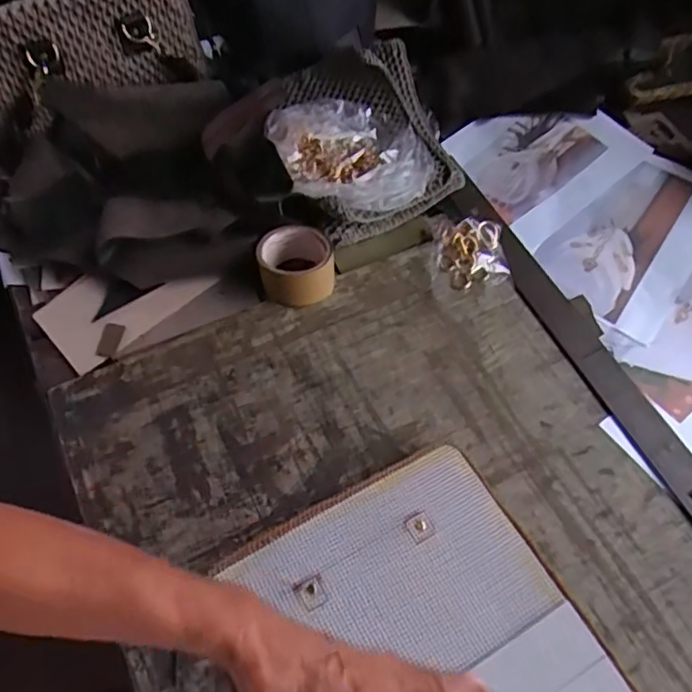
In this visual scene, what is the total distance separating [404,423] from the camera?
2.160 ft

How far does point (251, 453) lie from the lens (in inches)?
24.63

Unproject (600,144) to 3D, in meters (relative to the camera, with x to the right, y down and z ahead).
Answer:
(0.366, -0.290, 0.895)

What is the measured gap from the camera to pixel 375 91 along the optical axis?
853mm

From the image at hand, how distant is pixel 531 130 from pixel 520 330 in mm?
364

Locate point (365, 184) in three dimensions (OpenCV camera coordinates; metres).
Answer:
(0.025, -0.205, 0.789)

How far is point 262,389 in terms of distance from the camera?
0.66 metres

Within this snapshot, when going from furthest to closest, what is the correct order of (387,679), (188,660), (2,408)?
(2,408)
(188,660)
(387,679)

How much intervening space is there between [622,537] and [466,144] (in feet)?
1.92

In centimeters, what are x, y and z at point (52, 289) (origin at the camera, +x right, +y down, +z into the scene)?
(-35.1, -6.8, 74.5)

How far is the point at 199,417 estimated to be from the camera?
648 mm

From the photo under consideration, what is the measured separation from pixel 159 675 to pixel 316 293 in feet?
1.33

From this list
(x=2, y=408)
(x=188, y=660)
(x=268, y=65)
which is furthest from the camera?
(x=2, y=408)

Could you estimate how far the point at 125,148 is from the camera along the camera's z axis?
0.85 metres

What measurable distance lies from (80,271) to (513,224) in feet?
1.79

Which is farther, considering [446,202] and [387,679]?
[446,202]

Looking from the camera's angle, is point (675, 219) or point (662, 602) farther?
point (675, 219)

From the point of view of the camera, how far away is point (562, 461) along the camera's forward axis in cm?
64.6

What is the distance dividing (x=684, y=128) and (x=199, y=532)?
0.95 meters

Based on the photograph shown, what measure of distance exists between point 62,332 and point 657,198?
0.78m

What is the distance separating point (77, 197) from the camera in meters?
0.83

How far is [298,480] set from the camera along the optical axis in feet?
2.01
